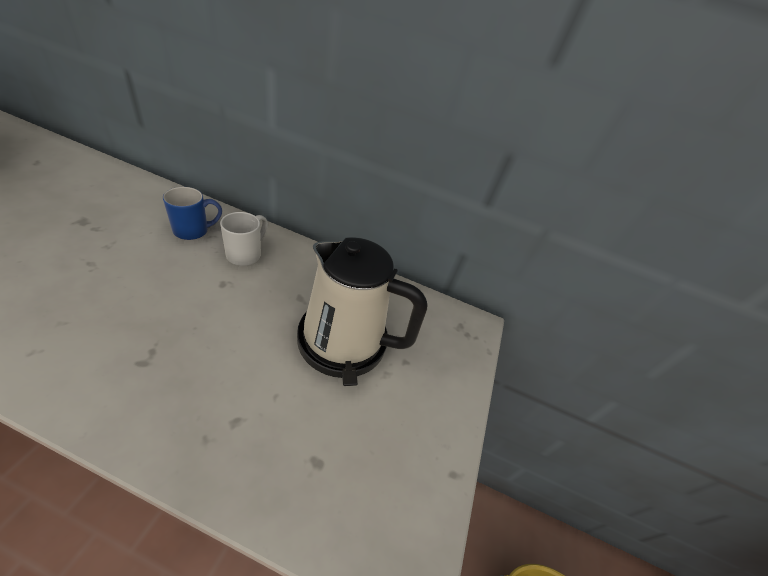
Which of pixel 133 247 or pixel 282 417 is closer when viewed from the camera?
pixel 282 417

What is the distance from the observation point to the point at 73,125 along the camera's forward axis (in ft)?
3.327

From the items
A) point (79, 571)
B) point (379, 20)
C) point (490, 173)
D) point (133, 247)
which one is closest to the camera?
point (379, 20)

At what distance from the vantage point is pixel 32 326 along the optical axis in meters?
0.629

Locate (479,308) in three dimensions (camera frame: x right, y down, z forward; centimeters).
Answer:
(23.7, 5.1, 90.3)

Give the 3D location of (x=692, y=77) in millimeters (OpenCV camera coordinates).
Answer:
(431, -294, 508)

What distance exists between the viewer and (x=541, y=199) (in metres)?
0.685

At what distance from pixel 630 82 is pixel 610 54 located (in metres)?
0.051

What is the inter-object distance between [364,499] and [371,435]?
0.320 feet

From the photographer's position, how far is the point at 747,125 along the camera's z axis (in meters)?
0.518

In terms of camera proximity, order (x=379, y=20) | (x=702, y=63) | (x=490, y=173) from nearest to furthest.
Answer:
(x=702, y=63)
(x=379, y=20)
(x=490, y=173)

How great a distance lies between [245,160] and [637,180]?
2.673 ft

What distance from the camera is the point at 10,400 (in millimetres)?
543

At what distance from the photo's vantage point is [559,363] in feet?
3.025

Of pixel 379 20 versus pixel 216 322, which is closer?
pixel 379 20

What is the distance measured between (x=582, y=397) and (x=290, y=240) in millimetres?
870

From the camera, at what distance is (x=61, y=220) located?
0.813 meters

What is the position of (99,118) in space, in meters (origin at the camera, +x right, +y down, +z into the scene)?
(-0.753, -0.449, 0.962)

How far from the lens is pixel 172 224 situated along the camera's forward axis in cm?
82.0

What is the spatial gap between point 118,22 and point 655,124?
41.22 inches

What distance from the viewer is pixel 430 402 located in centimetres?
68.1

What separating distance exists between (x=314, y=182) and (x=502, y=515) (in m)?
1.393

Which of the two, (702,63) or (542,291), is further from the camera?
(542,291)
